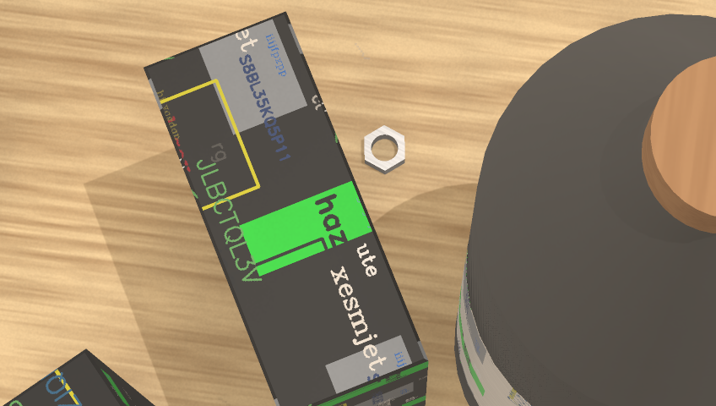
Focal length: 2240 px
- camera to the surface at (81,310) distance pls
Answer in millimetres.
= 711
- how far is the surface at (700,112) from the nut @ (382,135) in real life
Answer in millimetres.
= 318
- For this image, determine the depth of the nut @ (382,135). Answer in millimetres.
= 713
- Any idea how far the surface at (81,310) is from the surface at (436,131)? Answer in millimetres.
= 127
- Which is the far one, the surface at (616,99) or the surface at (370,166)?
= surface at (370,166)
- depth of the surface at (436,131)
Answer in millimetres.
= 719
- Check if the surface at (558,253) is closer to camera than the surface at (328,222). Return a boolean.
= True
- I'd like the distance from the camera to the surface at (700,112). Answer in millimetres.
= 400
